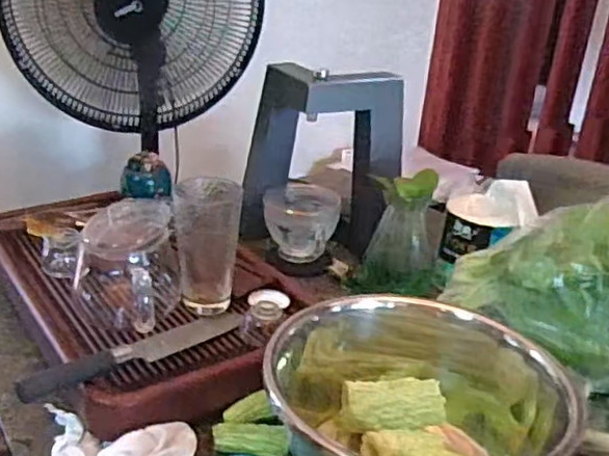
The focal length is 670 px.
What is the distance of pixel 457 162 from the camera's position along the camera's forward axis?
2.081 m

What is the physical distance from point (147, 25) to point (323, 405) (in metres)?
0.800

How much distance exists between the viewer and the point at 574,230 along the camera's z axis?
0.692 metres

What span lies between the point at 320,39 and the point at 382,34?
8.58 inches

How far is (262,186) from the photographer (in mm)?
1015

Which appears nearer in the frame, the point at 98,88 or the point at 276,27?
the point at 98,88

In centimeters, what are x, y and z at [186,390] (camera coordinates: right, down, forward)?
(-11.9, 16.2, 66.1)

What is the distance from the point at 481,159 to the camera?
2.062 m

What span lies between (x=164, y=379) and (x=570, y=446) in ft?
1.163

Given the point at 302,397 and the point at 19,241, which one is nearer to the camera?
the point at 302,397

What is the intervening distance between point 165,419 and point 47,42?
778mm

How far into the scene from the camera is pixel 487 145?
204.8cm

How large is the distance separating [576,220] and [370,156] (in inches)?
13.31

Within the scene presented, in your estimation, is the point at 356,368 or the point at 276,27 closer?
the point at 356,368

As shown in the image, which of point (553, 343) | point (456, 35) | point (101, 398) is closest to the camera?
point (101, 398)

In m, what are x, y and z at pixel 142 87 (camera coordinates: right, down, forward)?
(-0.311, -0.268, 1.262)

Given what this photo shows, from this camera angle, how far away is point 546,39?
1.878 metres

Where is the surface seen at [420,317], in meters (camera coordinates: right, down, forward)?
(0.100, 0.080, 0.620)

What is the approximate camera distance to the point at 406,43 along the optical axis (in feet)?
6.622

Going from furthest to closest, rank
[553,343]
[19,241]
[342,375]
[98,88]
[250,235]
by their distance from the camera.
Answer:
[98,88] > [250,235] > [19,241] > [342,375] > [553,343]

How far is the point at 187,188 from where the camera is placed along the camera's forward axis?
71.5cm

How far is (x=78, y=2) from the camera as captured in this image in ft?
3.693

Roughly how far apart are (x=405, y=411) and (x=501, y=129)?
1.515 m
